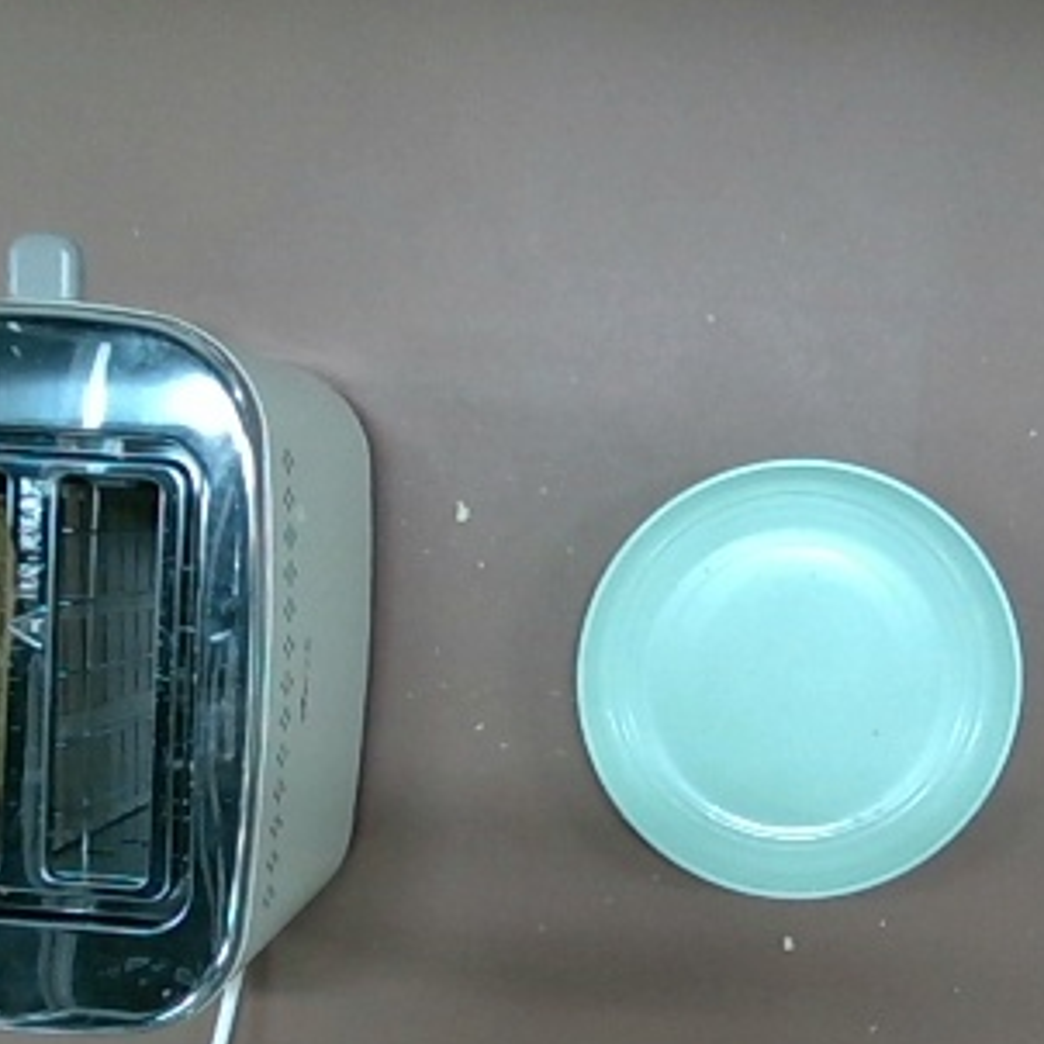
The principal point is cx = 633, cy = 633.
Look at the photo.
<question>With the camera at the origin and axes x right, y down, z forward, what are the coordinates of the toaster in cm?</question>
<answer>(-14.9, -5.1, 44.1)</answer>
